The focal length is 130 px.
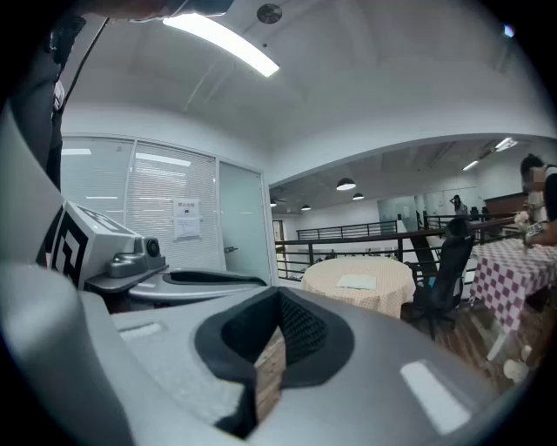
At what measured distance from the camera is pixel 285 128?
2.512m

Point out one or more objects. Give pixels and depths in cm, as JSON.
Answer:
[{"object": "black railing", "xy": [348, 233], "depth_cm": 739.3}, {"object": "round cloth-covered table", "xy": [359, 293], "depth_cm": 75.0}]

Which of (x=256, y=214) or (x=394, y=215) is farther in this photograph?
(x=394, y=215)

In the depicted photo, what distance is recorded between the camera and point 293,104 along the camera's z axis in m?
2.210

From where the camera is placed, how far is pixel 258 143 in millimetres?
2565

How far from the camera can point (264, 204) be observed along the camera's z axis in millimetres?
2532

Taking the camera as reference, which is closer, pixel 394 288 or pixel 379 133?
pixel 394 288

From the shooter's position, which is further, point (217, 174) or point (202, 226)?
point (217, 174)

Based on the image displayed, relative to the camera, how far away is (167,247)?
1.195m

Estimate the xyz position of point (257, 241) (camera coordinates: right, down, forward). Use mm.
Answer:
(-419, 367, 2328)

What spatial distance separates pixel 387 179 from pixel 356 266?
23.374ft

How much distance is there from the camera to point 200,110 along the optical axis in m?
1.553

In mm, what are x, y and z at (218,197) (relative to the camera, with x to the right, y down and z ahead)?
(-888, -348, 1775)

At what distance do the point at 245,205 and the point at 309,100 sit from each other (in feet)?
8.279

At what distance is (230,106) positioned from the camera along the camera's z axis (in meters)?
2.012

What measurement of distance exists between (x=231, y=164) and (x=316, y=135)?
158.2cm

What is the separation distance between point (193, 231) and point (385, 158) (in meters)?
7.055

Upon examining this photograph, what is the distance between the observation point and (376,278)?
0.874 metres
